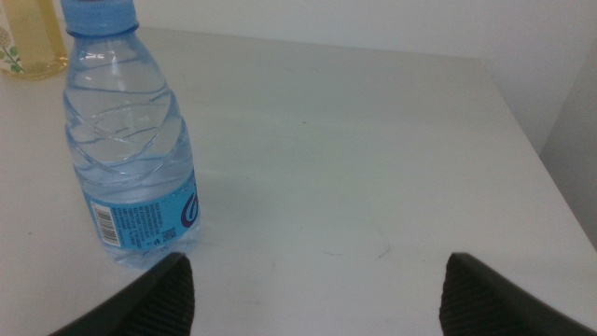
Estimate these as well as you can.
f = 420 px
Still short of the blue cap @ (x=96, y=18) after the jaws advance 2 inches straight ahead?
Yes.
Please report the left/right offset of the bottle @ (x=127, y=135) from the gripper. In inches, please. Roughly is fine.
4 inches to the left.
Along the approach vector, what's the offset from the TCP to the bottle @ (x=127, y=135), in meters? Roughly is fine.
~0.11 meters.
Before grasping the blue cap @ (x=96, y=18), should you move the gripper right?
No.
